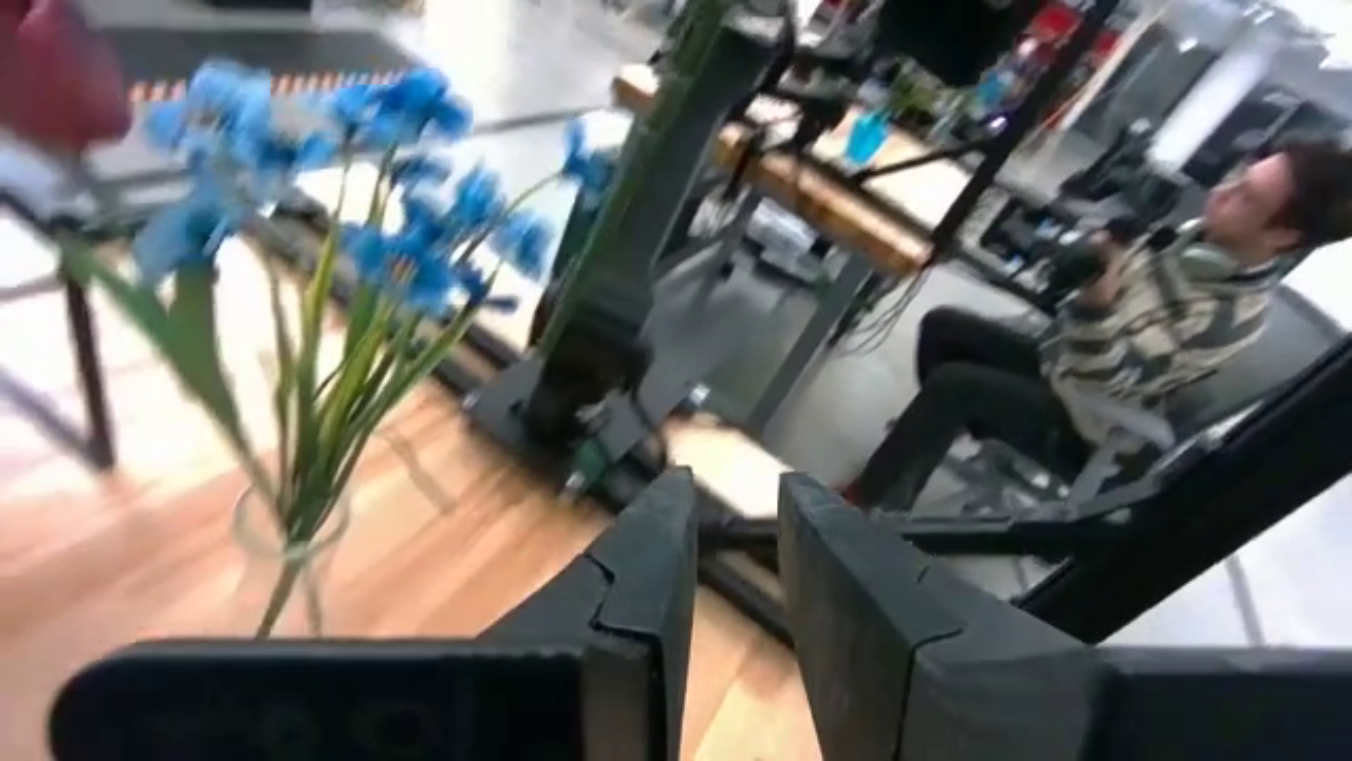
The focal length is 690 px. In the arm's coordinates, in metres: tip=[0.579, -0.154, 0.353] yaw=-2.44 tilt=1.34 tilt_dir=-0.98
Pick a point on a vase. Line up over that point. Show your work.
Vase: pixel (279, 601)
Where the gripper would land: below the picture
Offset right in the picture ≈ -0.100 m
Offset up in the picture ≈ 0.122 m
Picture right, in the arm's axes = (cos(yaw), sin(yaw)) = (cos(-2.44), sin(-2.44)) = (-0.764, -0.645)
Picture up, in the arm's axes = (-sin(yaw), cos(yaw)) = (0.645, -0.764)
Move = offset right × picture right + offset up × picture up = -0.100 × (-0.764, -0.645) + 0.122 × (0.645, -0.764) = (0.155, -0.029) m
Goal = tip + move = (0.579, -0.154) + (0.155, -0.029) = (0.734, -0.183) m
Length of the move = √(0.155² + (-0.029)²) = 0.158 m
Already lined up (within 0.02 m)? 0.158 ≥ 0.02, so no
